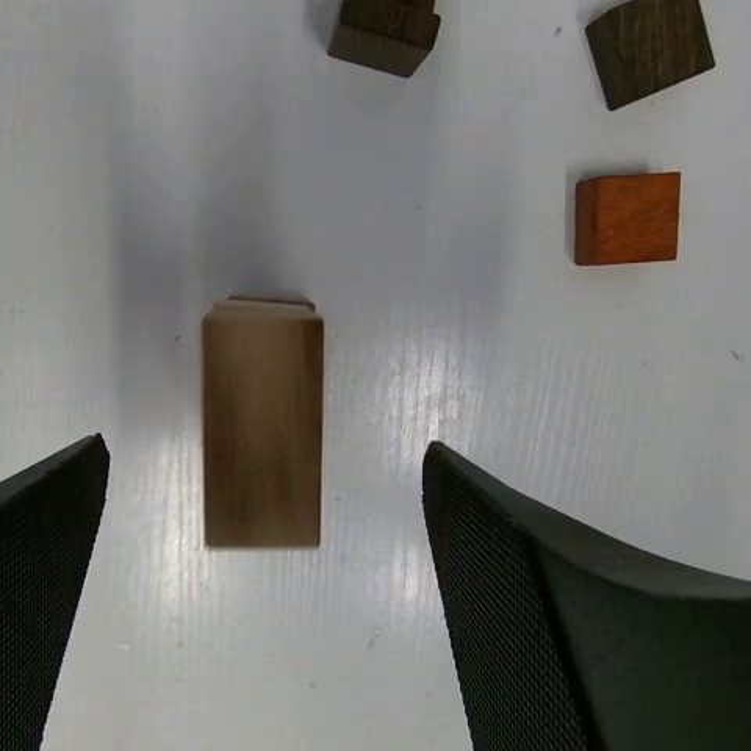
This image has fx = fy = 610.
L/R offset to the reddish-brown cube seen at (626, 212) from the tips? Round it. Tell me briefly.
Measured left/right from the fingertips, the reddish-brown cube seen at (626, 212) sits 5 inches right.
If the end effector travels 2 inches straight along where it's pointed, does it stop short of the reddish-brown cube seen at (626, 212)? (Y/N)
Y
